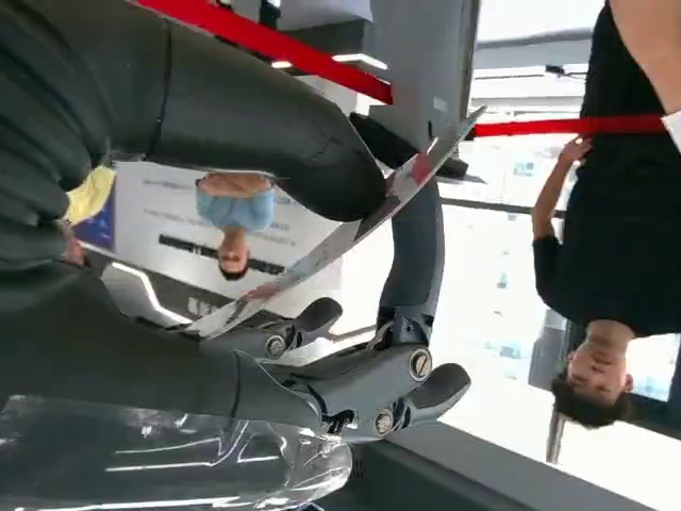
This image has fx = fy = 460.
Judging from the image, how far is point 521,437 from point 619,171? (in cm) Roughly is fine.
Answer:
~298 cm
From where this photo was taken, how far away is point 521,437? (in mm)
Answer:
Close to 3543 mm.
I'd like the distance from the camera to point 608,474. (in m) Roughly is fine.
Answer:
I'd say 3.06 m.
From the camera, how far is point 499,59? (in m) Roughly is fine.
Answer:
3.27 m or so.
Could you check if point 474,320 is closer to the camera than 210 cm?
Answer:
no
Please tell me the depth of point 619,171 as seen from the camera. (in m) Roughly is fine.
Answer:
1.19 m, roughly.
